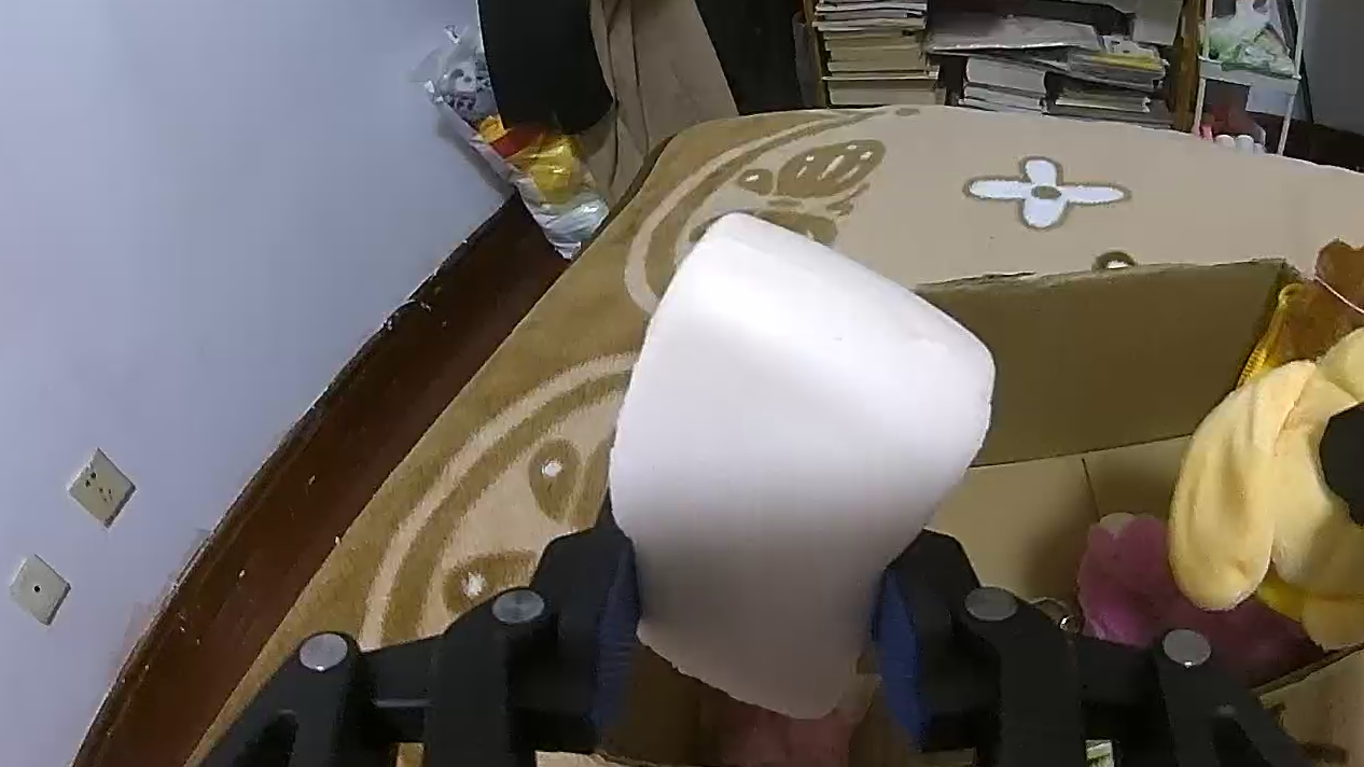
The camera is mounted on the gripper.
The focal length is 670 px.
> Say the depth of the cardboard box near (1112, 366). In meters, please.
About 0.225 metres
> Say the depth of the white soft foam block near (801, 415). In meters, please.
About 0.086 metres
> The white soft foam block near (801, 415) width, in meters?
About 0.044 metres
